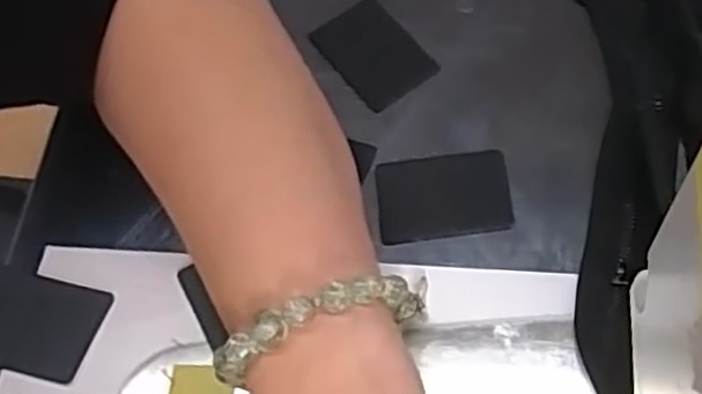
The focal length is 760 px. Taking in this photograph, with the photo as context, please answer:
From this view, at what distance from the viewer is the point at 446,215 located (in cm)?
29.8

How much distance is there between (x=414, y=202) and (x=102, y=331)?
0.124 meters

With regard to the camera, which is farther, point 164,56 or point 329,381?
point 164,56

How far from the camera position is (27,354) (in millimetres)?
301

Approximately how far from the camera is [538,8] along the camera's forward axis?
0.334 metres

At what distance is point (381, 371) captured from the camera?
23.2 centimetres

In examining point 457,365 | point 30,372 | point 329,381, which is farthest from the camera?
point 30,372

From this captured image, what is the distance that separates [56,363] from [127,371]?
0.025m

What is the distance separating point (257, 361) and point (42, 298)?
0.366ft

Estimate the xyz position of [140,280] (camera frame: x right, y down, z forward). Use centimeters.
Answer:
(-7.7, 3.1, 30.8)

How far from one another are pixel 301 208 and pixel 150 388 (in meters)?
0.089

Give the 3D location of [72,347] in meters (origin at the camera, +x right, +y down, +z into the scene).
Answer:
(-0.098, 0.054, 0.300)

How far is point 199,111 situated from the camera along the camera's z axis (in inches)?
10.78

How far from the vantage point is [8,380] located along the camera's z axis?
0.297m

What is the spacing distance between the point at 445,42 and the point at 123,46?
0.135 meters

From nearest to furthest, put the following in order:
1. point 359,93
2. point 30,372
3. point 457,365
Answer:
point 457,365, point 30,372, point 359,93

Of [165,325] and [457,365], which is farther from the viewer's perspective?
[165,325]

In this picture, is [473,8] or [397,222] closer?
[397,222]

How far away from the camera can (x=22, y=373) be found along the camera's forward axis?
29.8 cm

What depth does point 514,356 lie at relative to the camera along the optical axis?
0.878ft

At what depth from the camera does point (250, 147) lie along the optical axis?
0.274m

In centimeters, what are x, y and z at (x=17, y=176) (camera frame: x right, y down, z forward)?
(-20.3, -1.3, 52.2)

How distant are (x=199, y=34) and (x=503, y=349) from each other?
0.514ft
